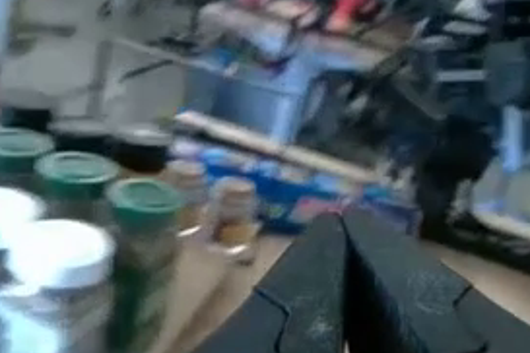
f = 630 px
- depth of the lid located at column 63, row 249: 11 inches
